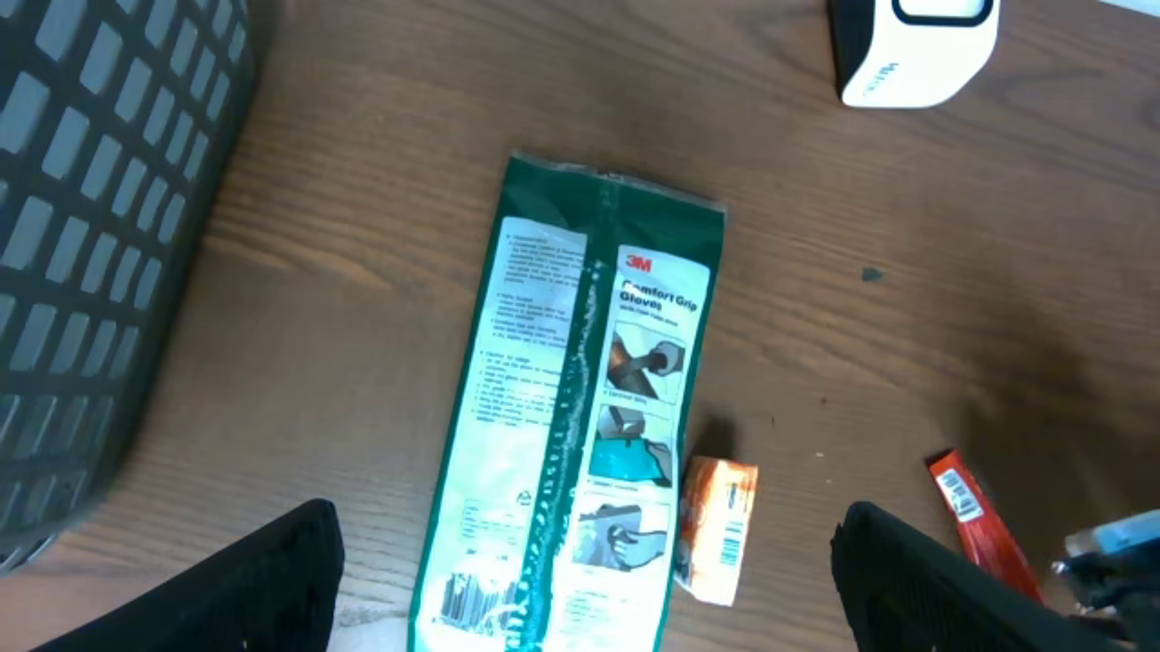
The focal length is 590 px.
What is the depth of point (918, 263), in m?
0.417
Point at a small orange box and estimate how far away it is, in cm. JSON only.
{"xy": [718, 495], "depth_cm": 32.1}
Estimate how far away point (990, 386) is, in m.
0.409
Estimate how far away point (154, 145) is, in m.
0.271
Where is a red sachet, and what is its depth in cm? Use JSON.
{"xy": [988, 542], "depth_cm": 37.8}
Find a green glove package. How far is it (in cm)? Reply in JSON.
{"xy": [546, 567], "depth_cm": 31.1}
